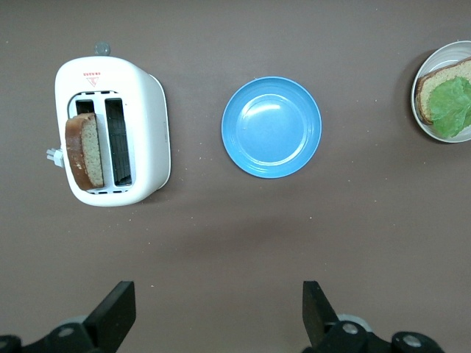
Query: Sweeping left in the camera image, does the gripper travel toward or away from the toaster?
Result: toward
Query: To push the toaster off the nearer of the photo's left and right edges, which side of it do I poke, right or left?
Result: right
